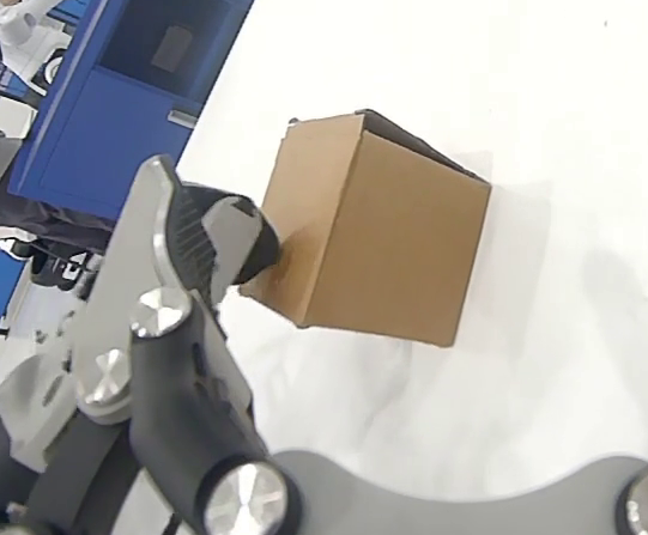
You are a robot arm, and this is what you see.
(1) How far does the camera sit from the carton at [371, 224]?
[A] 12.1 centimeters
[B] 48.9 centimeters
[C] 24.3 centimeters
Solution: [C]
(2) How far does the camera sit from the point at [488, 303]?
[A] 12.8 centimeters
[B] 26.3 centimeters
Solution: [B]
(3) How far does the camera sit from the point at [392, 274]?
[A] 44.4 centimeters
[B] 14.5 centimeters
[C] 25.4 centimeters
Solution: [C]
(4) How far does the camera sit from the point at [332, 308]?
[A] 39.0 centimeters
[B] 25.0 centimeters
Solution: [B]
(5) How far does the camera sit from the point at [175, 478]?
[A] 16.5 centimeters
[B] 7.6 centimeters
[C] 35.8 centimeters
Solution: [B]
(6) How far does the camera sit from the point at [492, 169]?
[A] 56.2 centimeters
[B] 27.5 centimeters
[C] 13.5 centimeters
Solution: [B]
